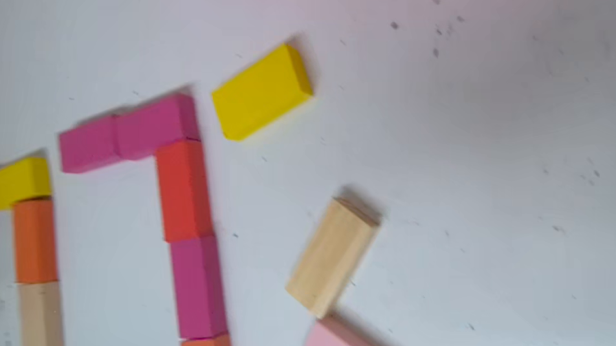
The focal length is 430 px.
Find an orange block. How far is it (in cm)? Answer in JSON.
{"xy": [32, 212], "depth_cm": 34.0}
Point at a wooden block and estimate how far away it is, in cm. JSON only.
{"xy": [338, 244], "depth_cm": 24.3}
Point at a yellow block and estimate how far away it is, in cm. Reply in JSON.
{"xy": [270, 88], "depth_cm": 25.7}
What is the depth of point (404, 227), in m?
0.243
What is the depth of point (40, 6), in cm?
35.4
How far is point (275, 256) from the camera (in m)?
0.273
